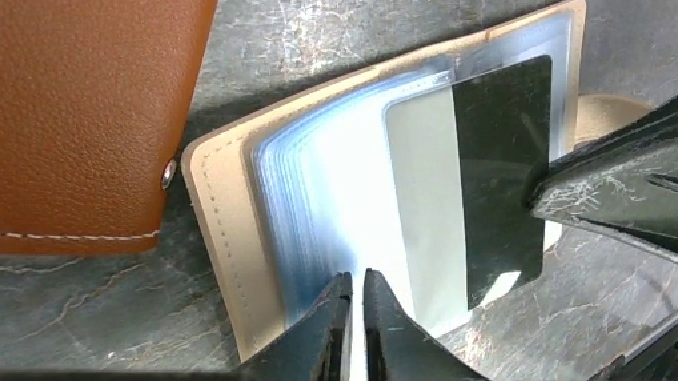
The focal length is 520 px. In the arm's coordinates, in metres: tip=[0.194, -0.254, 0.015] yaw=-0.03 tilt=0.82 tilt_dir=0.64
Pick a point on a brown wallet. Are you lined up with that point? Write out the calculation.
Brown wallet: pixel (60, 57)
Where the gripper would land if lowered vertically: (332, 274)
Error right in the image: about -0.064 m
Error up in the image: about 0.067 m
Image right, in the arm's axes = (cos(yaw), sin(yaw)) = (cos(-0.03), sin(-0.03)) = (1.000, -0.030)
Image up, in the arm's axes = (-sin(yaw), cos(yaw)) = (0.030, 1.000)
Move = error right * image right + error up * image up = -0.064 * (1.000, -0.030) + 0.067 * (0.030, 1.000) = (-0.062, 0.069) m
New position = tip + move = (0.194, -0.254) + (-0.062, 0.069) = (0.132, -0.185) m
Length of the move = sqrt((-0.062)^2 + 0.069^2) = 0.093 m
Lined up (within 0.02 m)? 0.093 >= 0.02, so no
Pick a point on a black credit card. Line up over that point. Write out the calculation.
Black credit card: pixel (502, 164)
Where the gripper would land if lowered vertically: (332, 274)
Error right in the image: about 0.056 m
Error up in the image: about 0.028 m
Image right, in the arm's axes = (cos(yaw), sin(yaw)) = (cos(-0.03), sin(-0.03)) = (1.000, -0.030)
Image up, in the arm's axes = (-sin(yaw), cos(yaw)) = (0.030, 1.000)
Move = error right * image right + error up * image up = 0.056 * (1.000, -0.030) + 0.028 * (0.030, 1.000) = (0.057, 0.026) m
New position = tip + move = (0.194, -0.254) + (0.057, 0.026) = (0.251, -0.228) m
Length of the move = sqrt(0.057^2 + 0.026^2) = 0.063 m
Lined up before the move (within 0.02 m)? 0.063 >= 0.02, so no
